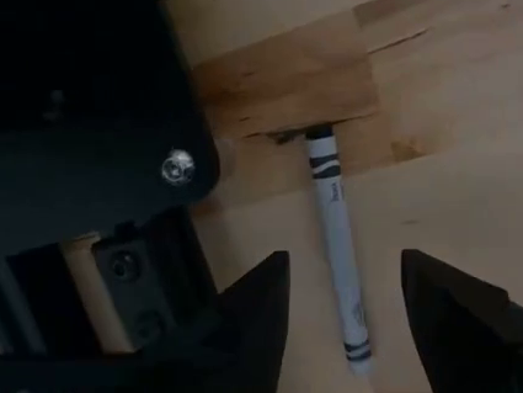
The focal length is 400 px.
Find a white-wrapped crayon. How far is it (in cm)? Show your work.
Pixel: (336, 249)
Edges: (318, 126), (360, 374)
Span in pixels = √((360 - 318)² + (374 - 126)²) = 252 px
True span ≈ 8.6 cm
Distance = focal length × true span / span in pixels = 400 × 8.6 / 252 = 13.7 cm
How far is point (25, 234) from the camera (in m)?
0.113
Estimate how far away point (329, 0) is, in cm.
11.2
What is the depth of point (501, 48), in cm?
10.9
